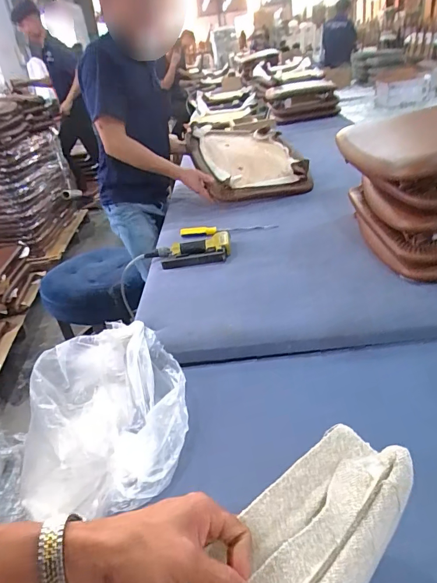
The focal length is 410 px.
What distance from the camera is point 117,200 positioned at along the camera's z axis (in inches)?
61.81

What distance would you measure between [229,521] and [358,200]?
1.040m

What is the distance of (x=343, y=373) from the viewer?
2.598ft

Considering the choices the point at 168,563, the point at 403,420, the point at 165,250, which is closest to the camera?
the point at 168,563

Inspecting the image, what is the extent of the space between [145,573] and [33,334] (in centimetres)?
242.8

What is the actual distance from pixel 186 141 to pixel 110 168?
1.145 feet

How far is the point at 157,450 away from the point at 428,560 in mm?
393

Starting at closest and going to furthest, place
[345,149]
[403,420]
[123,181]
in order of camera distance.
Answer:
[403,420] → [345,149] → [123,181]

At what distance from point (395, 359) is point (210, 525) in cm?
57.5

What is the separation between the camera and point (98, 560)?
10.65 inches

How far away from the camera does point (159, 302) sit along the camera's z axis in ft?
3.392

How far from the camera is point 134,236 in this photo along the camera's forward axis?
147.5cm

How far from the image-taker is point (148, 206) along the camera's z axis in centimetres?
158.3

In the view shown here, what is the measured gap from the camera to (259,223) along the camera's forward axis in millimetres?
1326

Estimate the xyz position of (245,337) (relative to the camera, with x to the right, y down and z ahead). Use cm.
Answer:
(5.6, 9.6, 85.0)

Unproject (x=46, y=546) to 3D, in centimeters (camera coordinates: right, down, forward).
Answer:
(-11.6, 17.2, 27.6)

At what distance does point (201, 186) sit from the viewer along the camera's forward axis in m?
1.466

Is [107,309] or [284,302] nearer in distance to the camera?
[284,302]

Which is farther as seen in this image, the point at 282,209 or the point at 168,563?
the point at 282,209

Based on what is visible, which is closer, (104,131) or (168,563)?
(168,563)

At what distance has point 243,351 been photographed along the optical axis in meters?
0.847

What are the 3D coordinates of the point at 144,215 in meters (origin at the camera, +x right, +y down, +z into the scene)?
(-0.272, -0.278, 1.502)

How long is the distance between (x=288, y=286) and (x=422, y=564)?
600 millimetres
